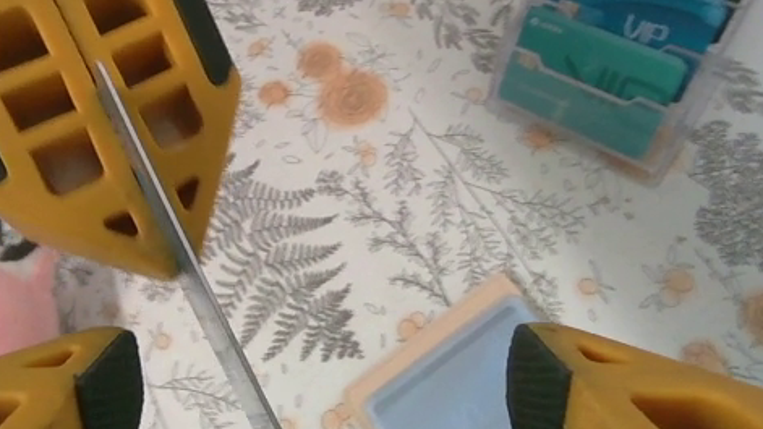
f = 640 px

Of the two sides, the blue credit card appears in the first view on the right.
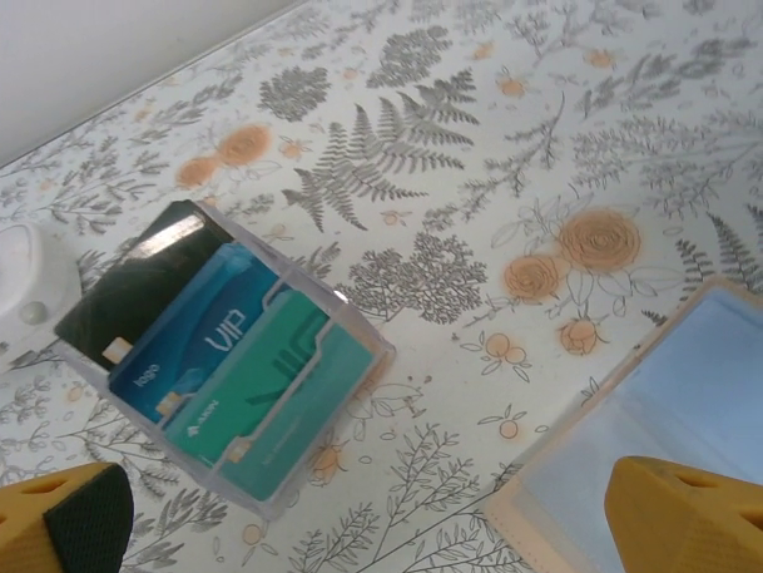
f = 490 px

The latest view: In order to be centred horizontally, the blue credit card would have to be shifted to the right.
